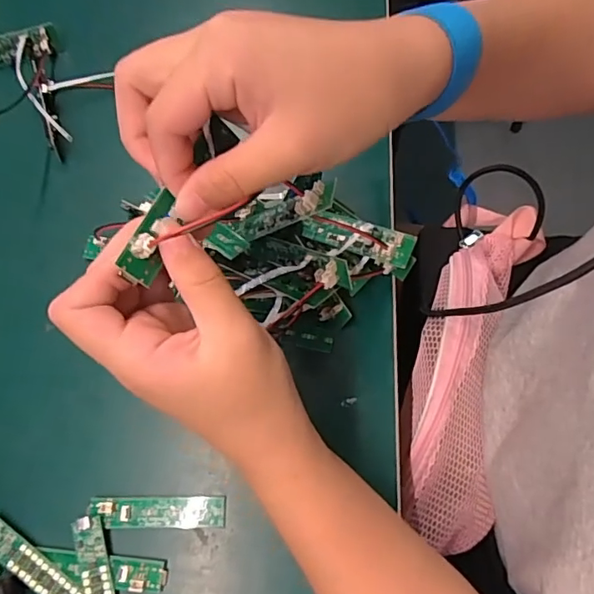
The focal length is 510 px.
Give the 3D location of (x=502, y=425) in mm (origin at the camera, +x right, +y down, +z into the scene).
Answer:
(143, 89, 349)

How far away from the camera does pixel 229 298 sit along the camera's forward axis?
0.668ft

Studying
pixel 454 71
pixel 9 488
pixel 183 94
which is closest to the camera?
pixel 183 94

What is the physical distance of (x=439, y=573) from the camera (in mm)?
257

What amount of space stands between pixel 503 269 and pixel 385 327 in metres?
0.157

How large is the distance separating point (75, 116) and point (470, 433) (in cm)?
38.8

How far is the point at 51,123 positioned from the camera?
379mm

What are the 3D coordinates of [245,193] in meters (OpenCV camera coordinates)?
(-0.020, -0.040, 0.199)

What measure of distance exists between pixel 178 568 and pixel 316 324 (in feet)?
0.557

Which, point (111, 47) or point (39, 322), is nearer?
point (39, 322)

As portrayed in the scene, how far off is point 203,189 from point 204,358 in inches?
2.60

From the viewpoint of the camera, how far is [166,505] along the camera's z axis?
31.1 cm

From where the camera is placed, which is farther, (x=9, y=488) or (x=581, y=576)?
(x=9, y=488)

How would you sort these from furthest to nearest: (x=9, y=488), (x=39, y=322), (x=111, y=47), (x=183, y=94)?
(x=111, y=47) > (x=39, y=322) > (x=9, y=488) > (x=183, y=94)

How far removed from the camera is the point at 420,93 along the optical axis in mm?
198

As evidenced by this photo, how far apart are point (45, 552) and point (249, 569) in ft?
0.409

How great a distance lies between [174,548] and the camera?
0.304m

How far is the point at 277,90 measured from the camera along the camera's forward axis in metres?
0.180

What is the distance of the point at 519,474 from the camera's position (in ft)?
1.022

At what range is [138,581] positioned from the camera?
0.293 meters

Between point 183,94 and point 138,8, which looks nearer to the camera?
point 183,94

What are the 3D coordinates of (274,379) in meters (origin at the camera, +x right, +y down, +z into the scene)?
(-0.009, 0.035, 0.216)

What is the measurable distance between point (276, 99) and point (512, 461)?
272mm
